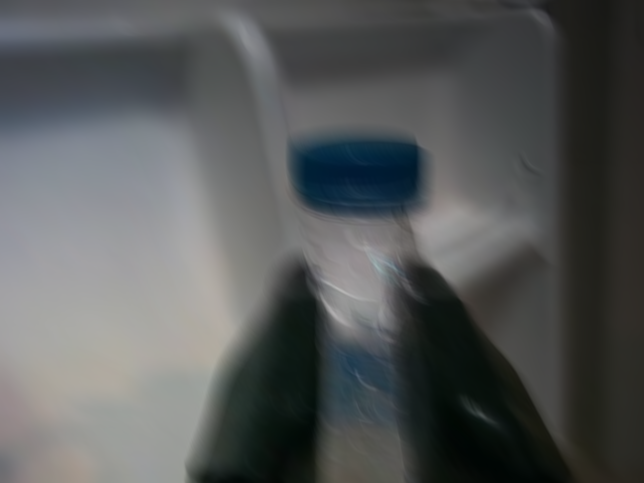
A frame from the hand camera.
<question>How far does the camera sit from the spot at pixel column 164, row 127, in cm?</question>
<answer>about 15.7 cm</answer>
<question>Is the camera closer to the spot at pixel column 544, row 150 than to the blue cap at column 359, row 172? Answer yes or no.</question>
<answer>no</answer>
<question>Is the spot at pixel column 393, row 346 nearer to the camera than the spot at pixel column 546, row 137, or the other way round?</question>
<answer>the spot at pixel column 393, row 346</answer>
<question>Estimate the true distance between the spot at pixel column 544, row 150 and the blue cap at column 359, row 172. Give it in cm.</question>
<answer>about 20.4 cm</answer>
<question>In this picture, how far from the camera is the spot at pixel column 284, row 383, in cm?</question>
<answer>about 6.1 cm</answer>
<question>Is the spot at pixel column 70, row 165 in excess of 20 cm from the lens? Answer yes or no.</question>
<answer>no</answer>
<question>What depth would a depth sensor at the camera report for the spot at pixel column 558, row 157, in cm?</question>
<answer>about 23.8 cm</answer>
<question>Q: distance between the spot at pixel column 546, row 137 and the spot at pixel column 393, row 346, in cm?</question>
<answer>about 20.9 cm</answer>
